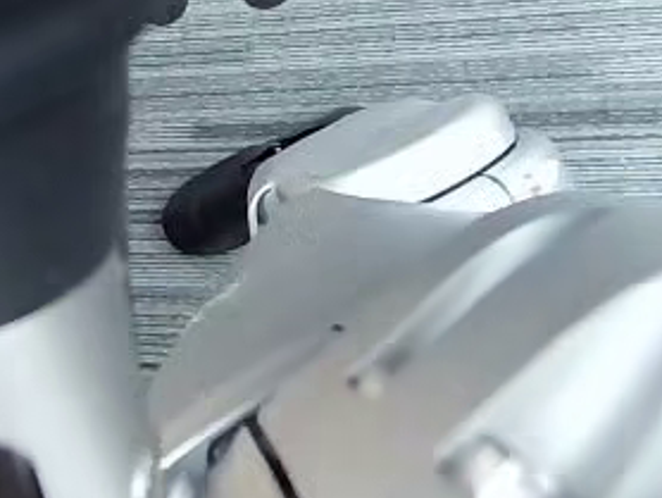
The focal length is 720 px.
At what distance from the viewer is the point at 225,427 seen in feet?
0.41

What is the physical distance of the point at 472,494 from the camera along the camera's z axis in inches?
3.62

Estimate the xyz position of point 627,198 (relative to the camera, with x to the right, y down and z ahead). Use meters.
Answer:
(0.198, -0.038, 0.571)

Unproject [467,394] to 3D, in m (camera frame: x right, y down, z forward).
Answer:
(0.016, 0.018, 0.100)

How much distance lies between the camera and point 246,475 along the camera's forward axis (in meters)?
0.11

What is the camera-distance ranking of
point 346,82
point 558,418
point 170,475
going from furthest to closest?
point 346,82 → point 170,475 → point 558,418

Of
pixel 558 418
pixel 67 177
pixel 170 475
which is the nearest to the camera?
pixel 67 177

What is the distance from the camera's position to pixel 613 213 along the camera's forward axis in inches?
4.49

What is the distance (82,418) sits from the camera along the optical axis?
70 millimetres

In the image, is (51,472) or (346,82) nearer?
(51,472)

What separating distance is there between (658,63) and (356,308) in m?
0.51

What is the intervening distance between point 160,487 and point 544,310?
5.3 centimetres

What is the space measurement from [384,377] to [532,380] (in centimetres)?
2.1

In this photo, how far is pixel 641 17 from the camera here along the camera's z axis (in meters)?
0.56

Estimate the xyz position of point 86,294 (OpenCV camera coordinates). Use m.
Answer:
(-0.022, 0.005, 0.065)

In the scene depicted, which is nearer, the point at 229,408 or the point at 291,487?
the point at 291,487

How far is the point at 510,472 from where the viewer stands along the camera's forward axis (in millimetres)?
92

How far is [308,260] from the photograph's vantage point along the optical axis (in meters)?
0.17

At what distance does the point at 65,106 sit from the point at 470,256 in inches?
3.05

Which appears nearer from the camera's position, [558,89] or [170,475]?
[170,475]

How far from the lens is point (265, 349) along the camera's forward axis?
5.51 inches

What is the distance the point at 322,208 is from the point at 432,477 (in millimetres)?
126

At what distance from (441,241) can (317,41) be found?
0.45 meters
